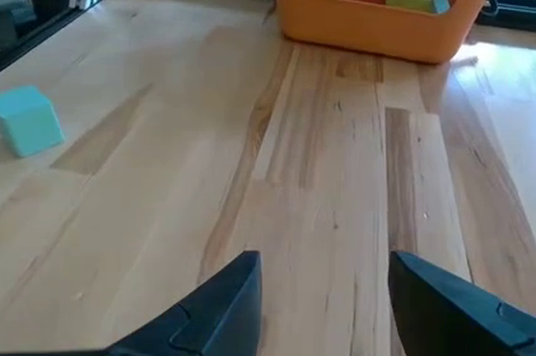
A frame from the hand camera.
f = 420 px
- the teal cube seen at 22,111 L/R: left
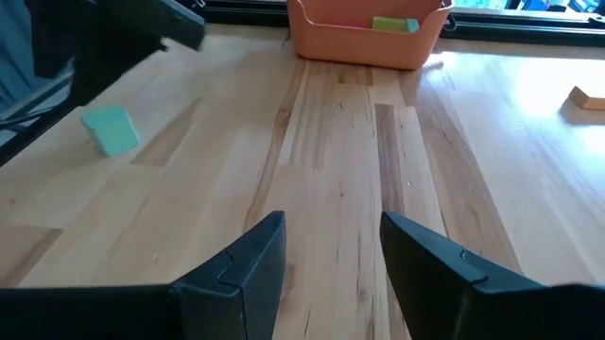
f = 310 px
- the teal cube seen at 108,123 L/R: left
